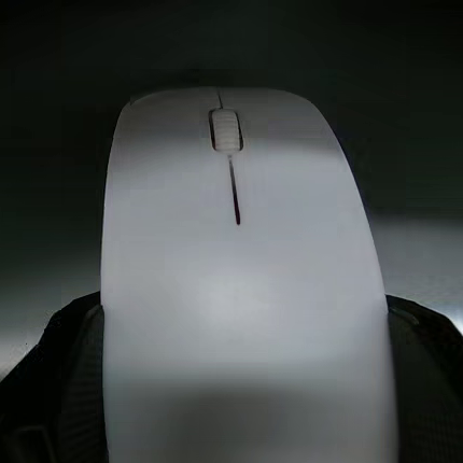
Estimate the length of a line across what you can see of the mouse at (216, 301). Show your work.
Physical size ~ 5.6 cm
Edge pixels: (102, 304), (385, 299)
Size in the image = sqrt((385 - 102)**2 + (304 - 299)**2) = 283 px
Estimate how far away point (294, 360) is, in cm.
7.7
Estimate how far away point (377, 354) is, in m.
0.080
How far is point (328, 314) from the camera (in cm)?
8.1
